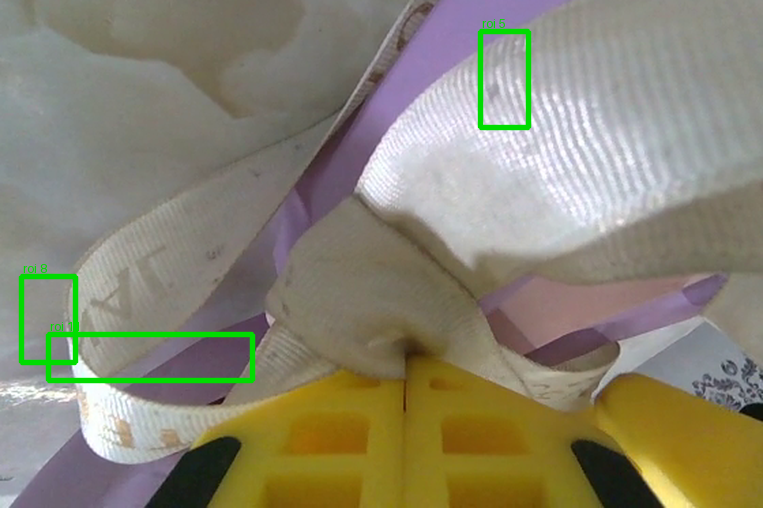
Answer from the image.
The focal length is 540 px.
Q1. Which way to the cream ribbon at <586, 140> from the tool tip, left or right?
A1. right

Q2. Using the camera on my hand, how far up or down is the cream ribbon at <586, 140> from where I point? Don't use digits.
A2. up by two inches

